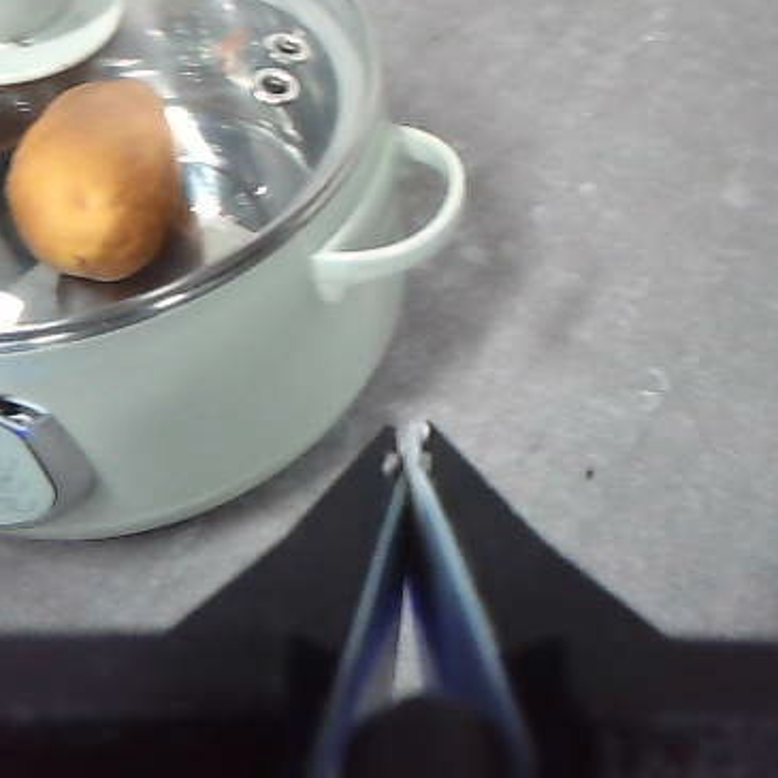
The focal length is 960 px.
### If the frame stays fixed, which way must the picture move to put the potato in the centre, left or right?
right

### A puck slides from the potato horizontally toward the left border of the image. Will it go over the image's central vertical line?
no

